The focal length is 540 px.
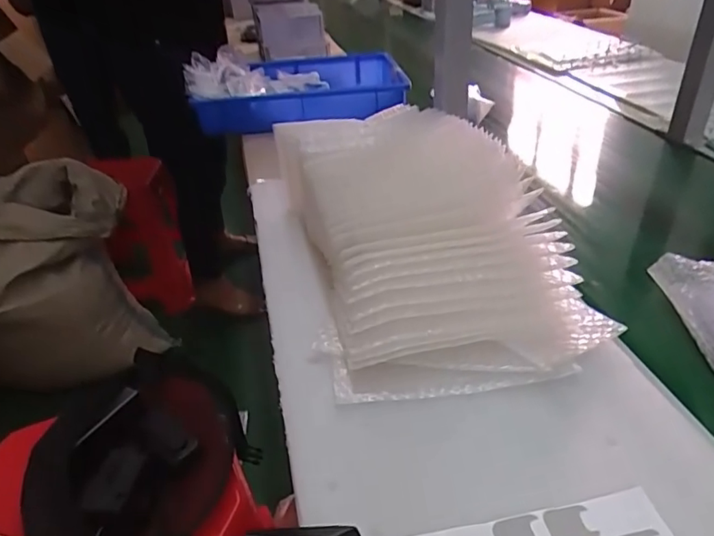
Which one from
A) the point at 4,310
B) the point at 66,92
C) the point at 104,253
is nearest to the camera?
the point at 4,310

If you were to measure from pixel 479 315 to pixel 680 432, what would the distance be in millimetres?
173

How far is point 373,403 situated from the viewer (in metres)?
0.461

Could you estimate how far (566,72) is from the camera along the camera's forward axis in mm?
1287

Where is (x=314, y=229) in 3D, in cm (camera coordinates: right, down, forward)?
(-5.1, -4.6, 65.3)

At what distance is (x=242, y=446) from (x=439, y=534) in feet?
1.817

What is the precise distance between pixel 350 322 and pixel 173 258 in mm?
1503

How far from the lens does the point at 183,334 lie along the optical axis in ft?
5.588

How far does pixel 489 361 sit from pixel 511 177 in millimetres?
189

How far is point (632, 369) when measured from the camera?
0.463 m

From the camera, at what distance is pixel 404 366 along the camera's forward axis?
18.67 inches

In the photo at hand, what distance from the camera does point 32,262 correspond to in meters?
1.332

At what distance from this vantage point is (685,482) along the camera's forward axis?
377 millimetres

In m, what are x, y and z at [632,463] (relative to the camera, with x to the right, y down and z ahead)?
(0.206, 0.146, 0.400)

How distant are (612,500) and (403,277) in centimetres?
23.4

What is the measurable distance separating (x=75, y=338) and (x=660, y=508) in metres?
1.370

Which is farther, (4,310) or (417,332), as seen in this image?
(4,310)

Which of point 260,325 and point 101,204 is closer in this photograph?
point 101,204

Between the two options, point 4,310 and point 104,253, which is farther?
point 104,253

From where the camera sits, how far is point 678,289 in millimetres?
537

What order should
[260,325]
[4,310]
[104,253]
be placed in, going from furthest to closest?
1. [260,325]
2. [104,253]
3. [4,310]

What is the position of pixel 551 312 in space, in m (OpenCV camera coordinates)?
(0.177, 0.040, 0.488)

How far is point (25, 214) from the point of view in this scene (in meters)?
1.349
